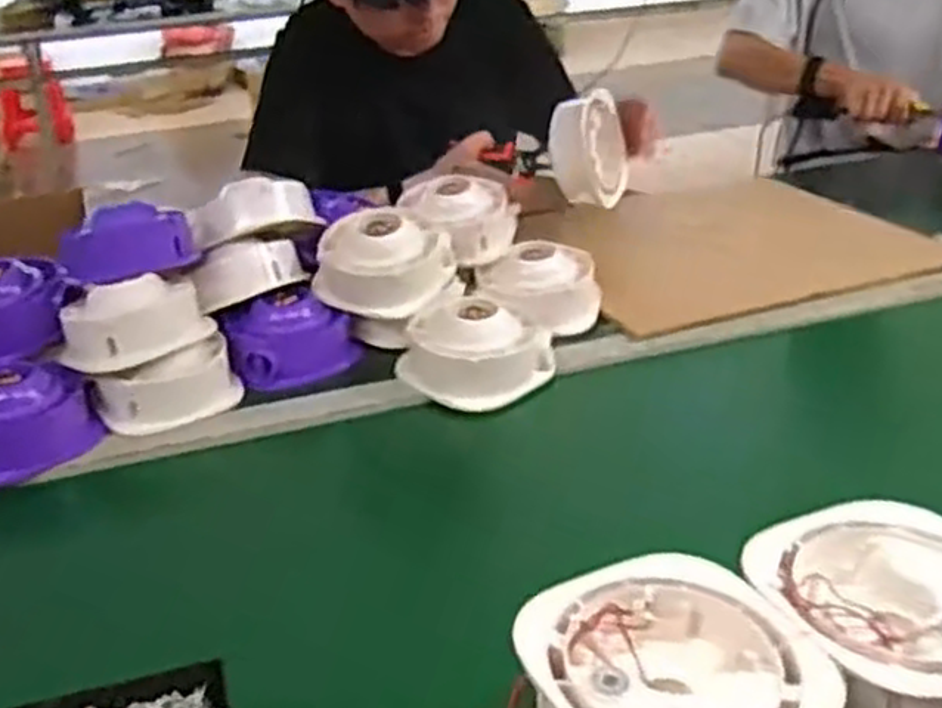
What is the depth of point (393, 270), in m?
1.034
